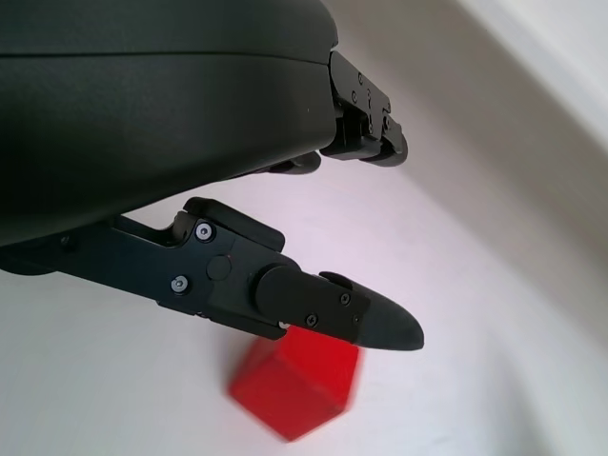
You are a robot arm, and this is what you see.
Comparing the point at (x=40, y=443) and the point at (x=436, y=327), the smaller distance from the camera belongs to the point at (x=40, y=443).
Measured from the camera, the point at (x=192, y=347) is eight inches away.
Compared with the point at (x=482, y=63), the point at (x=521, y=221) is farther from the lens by three inches.
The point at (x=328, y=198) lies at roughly thirteen inches from the camera.
